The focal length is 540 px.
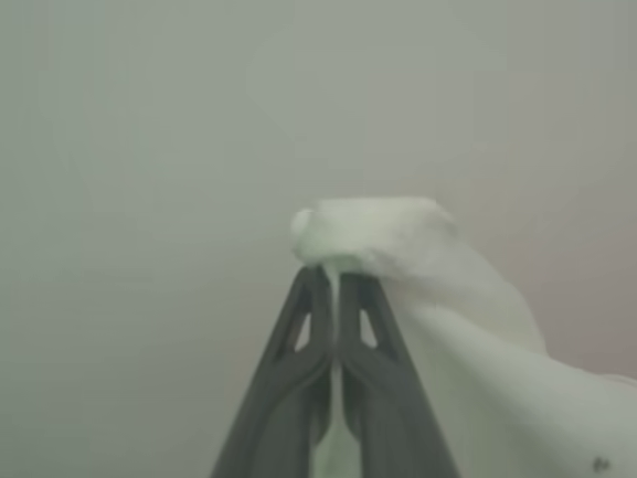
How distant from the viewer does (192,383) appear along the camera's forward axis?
0.293 meters

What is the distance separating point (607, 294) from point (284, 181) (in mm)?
174

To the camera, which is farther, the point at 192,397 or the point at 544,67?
the point at 192,397

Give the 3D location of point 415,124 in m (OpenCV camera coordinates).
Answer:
(0.043, -0.051, 0.239)

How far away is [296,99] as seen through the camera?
237mm

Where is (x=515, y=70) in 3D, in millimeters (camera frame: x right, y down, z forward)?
(85, -74, 230)

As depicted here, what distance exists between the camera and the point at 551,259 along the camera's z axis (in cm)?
26.1

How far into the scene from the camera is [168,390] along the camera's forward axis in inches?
11.60

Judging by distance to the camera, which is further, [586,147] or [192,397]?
[192,397]

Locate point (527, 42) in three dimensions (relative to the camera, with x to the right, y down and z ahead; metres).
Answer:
(0.089, -0.084, 0.226)

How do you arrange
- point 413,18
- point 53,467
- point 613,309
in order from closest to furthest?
point 413,18, point 613,309, point 53,467

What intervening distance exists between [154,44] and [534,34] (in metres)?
0.160

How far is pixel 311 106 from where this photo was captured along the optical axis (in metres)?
0.238

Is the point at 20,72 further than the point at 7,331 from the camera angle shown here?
No

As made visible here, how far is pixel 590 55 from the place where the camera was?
0.227 meters

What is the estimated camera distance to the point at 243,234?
0.854ft

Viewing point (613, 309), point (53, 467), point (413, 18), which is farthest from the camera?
point (53, 467)

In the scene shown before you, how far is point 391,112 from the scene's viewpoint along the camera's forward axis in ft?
0.779

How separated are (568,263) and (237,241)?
163 millimetres

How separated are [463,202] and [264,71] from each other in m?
0.107

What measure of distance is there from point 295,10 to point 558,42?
0.368 ft

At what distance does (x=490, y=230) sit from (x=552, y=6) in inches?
4.01

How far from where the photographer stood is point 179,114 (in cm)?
24.0
